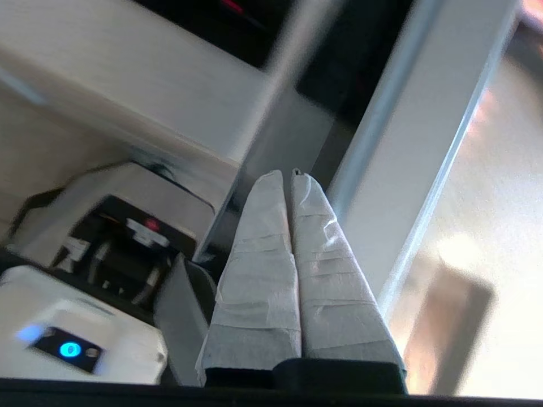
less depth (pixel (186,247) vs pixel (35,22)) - Pixel (35,22).
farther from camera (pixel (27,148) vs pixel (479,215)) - Pixel (27,148).
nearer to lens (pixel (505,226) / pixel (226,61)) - Pixel (226,61).
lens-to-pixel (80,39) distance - 13.4 inches.
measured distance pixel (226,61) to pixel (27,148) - 39.1 inches.
